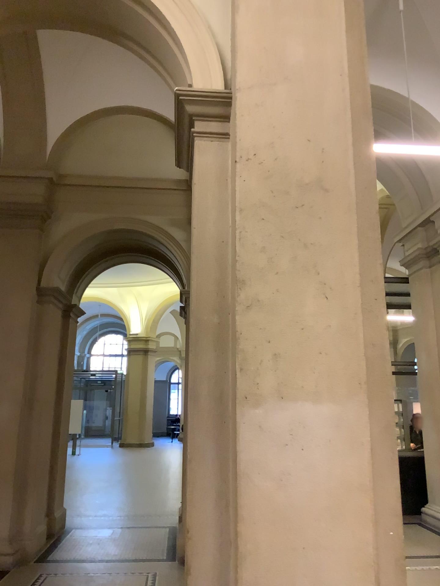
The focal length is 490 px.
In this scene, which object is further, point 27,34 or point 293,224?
point 27,34

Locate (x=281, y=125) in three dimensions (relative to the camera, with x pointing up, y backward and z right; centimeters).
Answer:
(73, -221, 29)

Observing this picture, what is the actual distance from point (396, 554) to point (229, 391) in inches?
38.0

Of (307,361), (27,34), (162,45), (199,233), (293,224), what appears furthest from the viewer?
(27,34)

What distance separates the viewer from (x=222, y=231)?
7.52ft

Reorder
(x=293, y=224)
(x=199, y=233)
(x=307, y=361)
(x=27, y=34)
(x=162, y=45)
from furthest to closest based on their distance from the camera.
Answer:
(x=27, y=34) → (x=162, y=45) → (x=199, y=233) → (x=293, y=224) → (x=307, y=361)

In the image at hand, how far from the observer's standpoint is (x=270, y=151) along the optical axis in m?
2.18

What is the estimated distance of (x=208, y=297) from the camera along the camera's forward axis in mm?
2197

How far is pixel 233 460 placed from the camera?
2.00m

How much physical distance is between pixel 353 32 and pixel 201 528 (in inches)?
94.8

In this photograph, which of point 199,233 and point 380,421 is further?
point 199,233

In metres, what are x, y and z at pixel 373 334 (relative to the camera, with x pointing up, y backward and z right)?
(-0.21, -2.12, 0.67)

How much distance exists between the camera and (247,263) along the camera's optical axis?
206 cm

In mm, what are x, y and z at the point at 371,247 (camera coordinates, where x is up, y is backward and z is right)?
(191, -2354, 735)

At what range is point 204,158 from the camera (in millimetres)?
2359

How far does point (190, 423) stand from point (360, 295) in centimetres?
93

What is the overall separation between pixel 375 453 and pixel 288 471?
386 mm

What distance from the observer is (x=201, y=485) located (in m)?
2.00

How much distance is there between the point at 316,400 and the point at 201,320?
1.96 ft

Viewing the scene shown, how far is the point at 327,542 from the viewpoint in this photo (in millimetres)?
1816

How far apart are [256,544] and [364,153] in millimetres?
1839

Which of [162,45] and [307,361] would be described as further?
[162,45]

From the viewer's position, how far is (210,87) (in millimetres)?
2432
